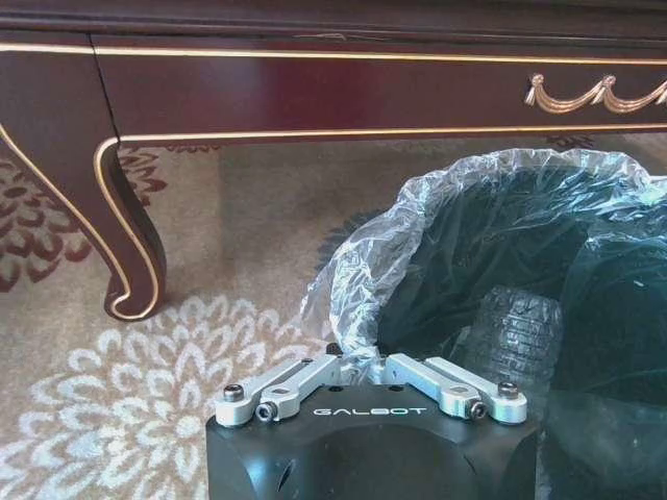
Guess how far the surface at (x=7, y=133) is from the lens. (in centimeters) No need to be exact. About 42 cm
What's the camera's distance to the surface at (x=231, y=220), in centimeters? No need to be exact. About 86 cm
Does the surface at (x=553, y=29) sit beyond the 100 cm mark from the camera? No
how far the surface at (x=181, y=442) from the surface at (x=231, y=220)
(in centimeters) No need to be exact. About 46 cm
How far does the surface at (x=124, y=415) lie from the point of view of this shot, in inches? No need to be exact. About 21 in
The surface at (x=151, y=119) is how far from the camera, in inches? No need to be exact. About 17 in
